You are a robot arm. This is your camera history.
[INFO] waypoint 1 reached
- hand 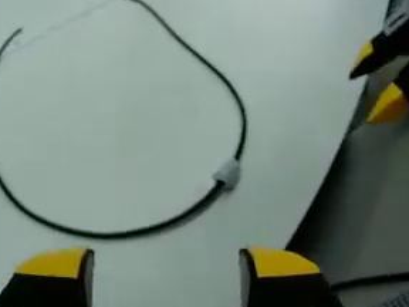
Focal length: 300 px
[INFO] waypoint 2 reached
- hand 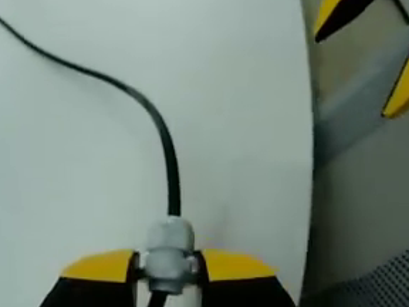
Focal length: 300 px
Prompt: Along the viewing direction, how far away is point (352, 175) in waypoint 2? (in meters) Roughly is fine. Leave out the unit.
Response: 0.22

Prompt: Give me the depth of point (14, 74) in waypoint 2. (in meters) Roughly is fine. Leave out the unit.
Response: 0.27

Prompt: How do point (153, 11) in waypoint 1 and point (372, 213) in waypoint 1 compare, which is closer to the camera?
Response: point (372, 213) in waypoint 1

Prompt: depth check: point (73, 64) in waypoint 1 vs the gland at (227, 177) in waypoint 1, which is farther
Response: point (73, 64) in waypoint 1

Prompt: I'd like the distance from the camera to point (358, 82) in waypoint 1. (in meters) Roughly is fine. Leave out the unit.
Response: 0.45

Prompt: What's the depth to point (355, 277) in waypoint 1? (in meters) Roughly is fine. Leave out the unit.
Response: 0.25

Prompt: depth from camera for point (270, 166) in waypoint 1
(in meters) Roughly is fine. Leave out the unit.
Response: 0.34

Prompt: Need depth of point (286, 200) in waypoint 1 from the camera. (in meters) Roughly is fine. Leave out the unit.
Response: 0.32

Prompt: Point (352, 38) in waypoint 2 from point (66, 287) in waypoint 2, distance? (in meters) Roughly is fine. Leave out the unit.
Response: 1.96

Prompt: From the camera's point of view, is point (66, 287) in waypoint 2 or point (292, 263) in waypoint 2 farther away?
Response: point (292, 263) in waypoint 2

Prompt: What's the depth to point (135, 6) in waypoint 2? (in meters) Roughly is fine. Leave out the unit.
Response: 0.34

